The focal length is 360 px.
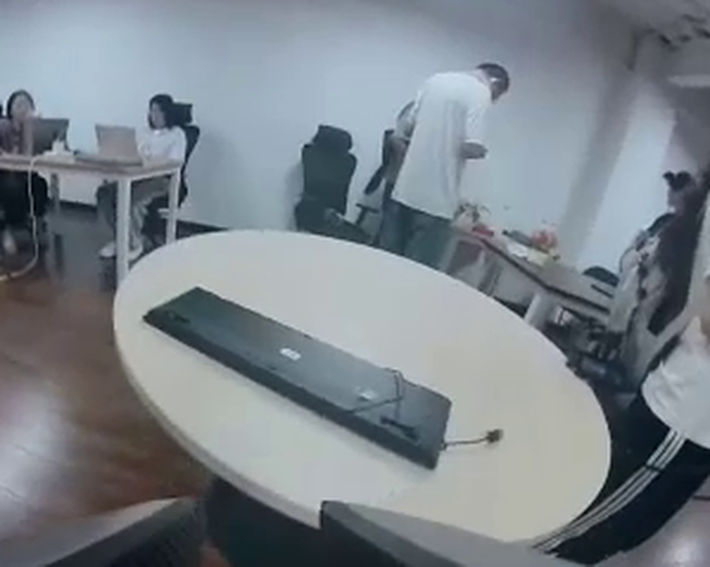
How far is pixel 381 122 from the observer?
108.30 inches

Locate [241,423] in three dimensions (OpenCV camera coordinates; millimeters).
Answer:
(-111, 140, 325)

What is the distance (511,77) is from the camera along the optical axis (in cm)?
268.6

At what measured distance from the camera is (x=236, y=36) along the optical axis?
2.386 meters

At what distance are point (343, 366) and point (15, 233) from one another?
265.7 centimetres

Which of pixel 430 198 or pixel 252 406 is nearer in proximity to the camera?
pixel 252 406

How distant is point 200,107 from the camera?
8.343ft

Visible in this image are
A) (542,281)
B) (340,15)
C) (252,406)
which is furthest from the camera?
(340,15)

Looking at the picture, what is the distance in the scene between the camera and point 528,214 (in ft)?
10.135

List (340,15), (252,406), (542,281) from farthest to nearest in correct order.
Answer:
1. (340,15)
2. (542,281)
3. (252,406)

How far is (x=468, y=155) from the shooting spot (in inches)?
68.93

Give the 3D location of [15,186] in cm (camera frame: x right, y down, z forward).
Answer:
(-205.7, -71.3, 159.9)

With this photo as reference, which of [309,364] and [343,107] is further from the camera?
[343,107]

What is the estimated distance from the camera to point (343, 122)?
2.722m

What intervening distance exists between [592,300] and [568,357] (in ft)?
3.281

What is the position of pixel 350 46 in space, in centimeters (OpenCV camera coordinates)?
(3.4, -177.5, 252.0)

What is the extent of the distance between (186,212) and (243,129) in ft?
2.781

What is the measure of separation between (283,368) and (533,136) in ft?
10.471

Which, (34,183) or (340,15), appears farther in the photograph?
(340,15)

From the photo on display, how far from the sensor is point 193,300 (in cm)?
50.2

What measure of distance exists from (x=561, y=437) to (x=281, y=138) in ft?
9.038

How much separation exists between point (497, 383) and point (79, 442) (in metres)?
1.132

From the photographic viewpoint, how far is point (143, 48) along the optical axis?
2296 millimetres
